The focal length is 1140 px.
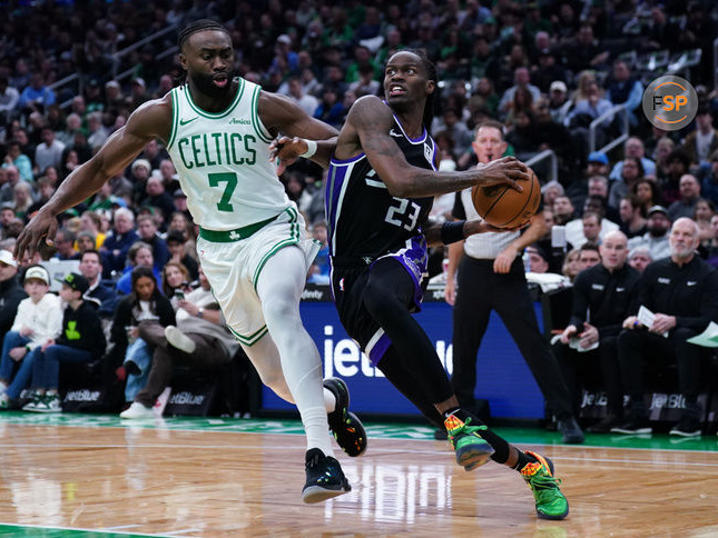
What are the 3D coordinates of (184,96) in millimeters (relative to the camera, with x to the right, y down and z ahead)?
(-811, -803, 5275)

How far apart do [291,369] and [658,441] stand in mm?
4336

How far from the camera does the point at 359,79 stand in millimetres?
17798

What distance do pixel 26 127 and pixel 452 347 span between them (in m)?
14.6

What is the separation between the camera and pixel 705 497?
5201mm

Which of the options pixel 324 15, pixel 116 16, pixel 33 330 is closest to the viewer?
pixel 33 330

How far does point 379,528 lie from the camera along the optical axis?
439 centimetres

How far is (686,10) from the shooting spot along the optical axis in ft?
52.3

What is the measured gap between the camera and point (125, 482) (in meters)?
5.78

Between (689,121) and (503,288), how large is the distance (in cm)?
560

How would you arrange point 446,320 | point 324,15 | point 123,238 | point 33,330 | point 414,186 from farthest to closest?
1. point 324,15
2. point 123,238
3. point 33,330
4. point 446,320
5. point 414,186

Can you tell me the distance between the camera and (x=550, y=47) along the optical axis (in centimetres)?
1644

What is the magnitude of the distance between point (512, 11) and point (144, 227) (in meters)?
7.43

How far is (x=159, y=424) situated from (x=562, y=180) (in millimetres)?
6484

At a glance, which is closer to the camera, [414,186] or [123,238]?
[414,186]

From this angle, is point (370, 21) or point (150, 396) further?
point (370, 21)

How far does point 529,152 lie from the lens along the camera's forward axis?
47.0ft

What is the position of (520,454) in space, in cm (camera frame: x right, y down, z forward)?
(67, 77, 474)

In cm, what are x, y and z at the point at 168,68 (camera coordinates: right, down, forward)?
(-357, -377, 2133)

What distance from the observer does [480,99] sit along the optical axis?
1535cm

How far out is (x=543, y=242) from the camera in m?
10.6

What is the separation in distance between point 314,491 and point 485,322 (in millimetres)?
4063

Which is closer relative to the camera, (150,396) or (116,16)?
(150,396)
